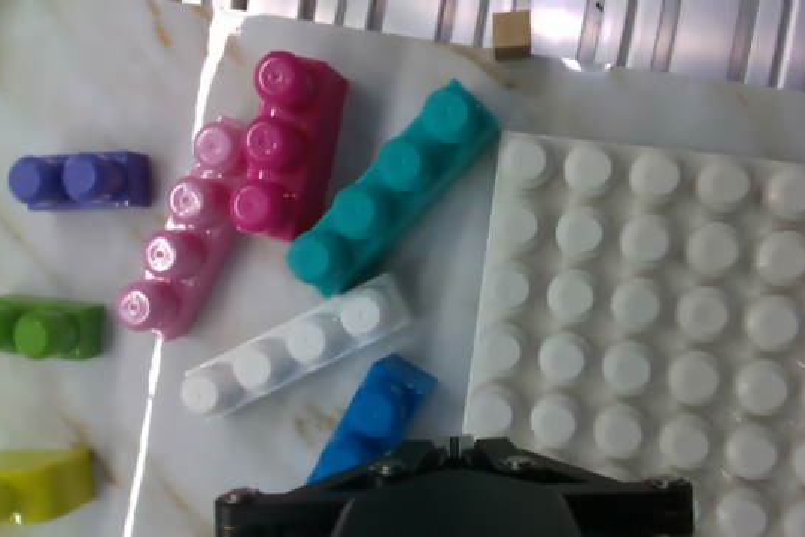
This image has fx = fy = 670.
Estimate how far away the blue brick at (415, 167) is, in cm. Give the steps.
Real span ≈ 12.0 cm
Endpoints: (306, 282), (478, 102)
Span in the image = √((478 − 306)² + (282 − 102)²) = 249 px
Distance from the camera = focal length × real span ÷ span in the image = 670 × 12.0 ÷ 249 = 32.3 cm
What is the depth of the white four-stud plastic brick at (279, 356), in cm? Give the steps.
Real span ≈ 12.8 cm
Endpoints: (184, 403), (402, 296)
Span in the image = √((402 − 184)² + (403 − 296)²) = 243 px
Distance from the camera = focal length × real span ÷ span in the image = 670 × 12.8 ÷ 243 = 35.3 cm
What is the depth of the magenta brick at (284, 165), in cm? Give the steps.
Real span ≈ 8.9 cm
Endpoints: (271, 236), (305, 59)
Span in the image = √((305 − 271)² + (236 − 59)²) = 180 px
Distance from the camera = focal length × real span ÷ span in the image = 670 × 8.9 ÷ 180 = 33.1 cm
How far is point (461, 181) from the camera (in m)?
0.373
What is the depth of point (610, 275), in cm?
33.4
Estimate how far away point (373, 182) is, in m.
0.334
